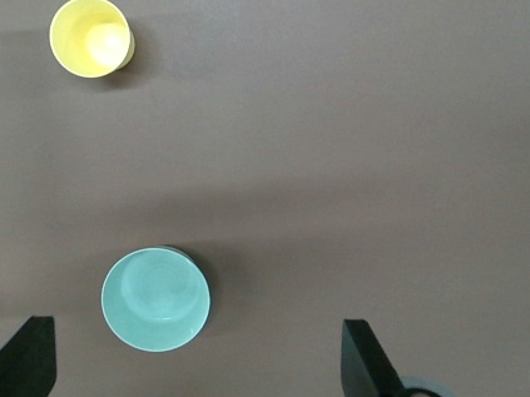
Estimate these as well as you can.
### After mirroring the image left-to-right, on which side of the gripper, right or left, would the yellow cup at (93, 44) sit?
right

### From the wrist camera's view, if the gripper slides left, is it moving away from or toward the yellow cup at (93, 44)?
toward

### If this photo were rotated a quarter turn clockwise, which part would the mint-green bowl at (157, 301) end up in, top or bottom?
top

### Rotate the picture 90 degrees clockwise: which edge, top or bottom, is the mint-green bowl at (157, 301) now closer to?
top

